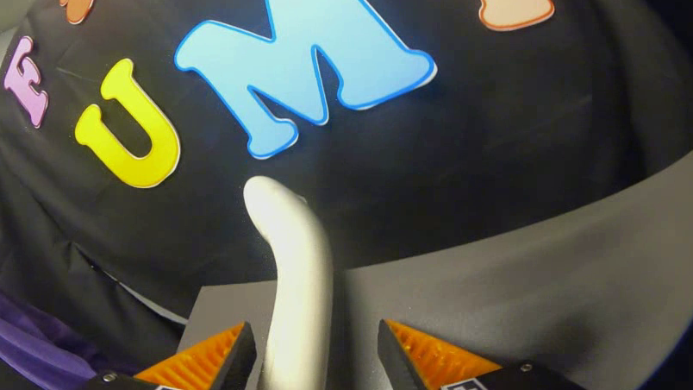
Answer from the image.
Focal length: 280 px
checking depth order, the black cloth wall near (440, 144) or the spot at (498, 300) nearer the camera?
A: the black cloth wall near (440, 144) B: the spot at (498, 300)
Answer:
B: the spot at (498, 300)
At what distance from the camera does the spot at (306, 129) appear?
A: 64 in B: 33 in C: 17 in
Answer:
C: 17 in
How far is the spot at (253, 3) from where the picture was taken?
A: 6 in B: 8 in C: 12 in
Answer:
C: 12 in
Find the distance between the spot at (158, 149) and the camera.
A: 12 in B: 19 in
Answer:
B: 19 in
